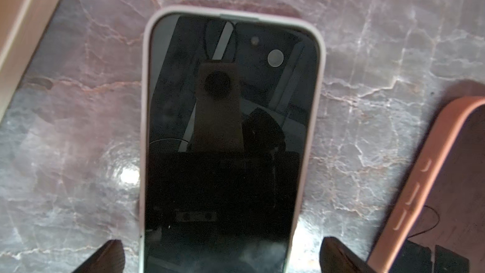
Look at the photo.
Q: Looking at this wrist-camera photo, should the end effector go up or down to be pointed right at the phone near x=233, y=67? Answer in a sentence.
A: In the camera picture, the vertical way to aim at the phone near x=233, y=67 is up.
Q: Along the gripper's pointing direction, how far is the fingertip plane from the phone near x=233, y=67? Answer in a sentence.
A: Measured along the approach axis, the fingertips are short of the phone near x=233, y=67 by 3.0 cm.
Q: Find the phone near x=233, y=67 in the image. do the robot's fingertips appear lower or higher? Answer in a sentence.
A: The robot's fingertips are lower in the image.
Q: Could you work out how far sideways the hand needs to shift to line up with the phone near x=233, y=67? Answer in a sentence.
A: To be in line with the phone near x=233, y=67, the fingertips should slide 0.5 cm right.
